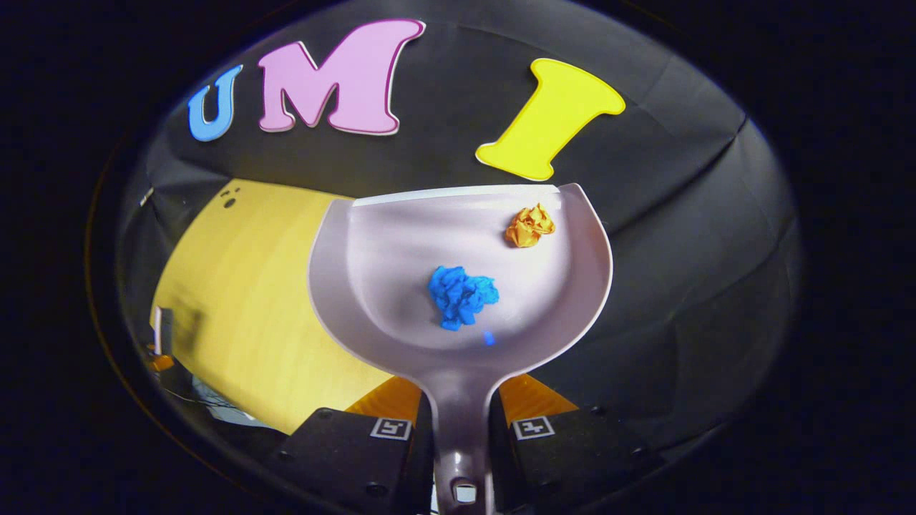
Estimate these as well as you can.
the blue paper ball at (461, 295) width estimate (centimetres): 4.2
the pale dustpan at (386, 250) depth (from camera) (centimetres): 16.5
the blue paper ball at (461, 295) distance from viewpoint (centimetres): 14.7
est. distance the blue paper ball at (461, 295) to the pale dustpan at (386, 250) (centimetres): 6.8
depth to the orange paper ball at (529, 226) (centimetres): 15.8
